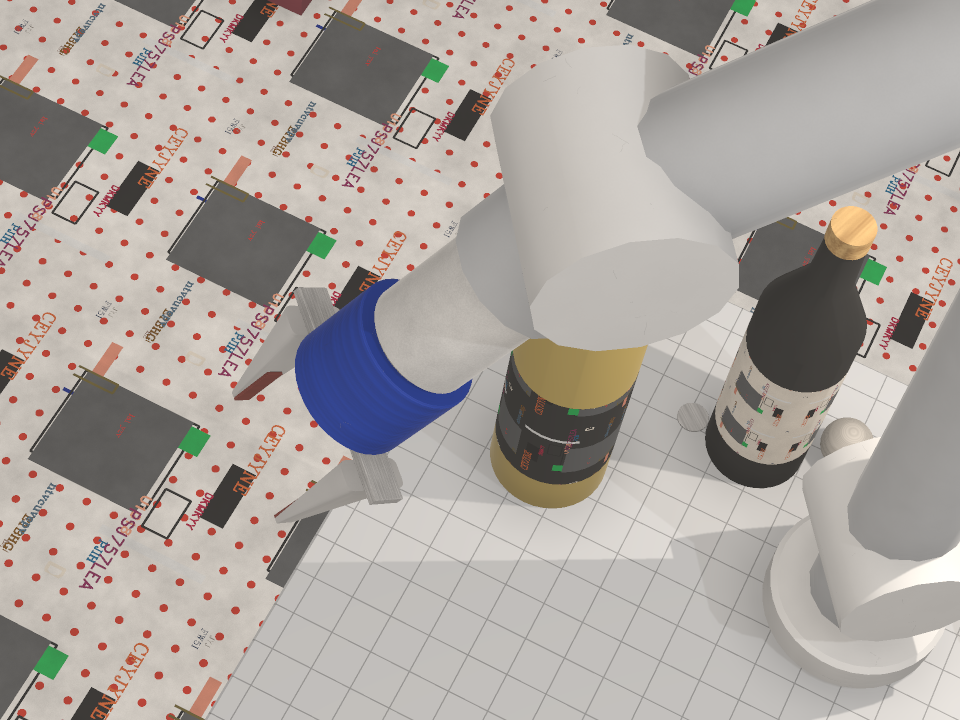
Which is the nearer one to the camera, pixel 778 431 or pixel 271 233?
pixel 778 431

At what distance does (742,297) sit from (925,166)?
0.339 metres

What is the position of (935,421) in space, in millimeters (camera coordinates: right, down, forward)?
(267, 36, 1251)

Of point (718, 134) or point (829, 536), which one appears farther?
point (829, 536)

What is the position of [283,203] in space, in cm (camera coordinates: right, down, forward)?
(-24.8, -19.8, 270.0)

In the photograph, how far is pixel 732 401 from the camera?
1.526 m

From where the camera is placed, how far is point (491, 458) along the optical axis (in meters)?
1.578

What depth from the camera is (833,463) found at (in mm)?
1441

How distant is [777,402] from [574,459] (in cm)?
14.7

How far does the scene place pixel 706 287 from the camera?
0.992m

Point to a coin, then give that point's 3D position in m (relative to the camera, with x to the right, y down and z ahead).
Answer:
[692,417], at (0.161, 0.043, 1.614)

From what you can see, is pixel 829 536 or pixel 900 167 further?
pixel 829 536

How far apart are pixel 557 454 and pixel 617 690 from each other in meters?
0.172

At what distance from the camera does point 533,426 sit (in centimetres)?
147.2

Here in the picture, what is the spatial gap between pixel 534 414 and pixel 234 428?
1.129 meters

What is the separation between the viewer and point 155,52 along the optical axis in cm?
279.6

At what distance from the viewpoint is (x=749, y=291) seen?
270.3 cm

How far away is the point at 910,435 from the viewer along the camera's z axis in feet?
4.222
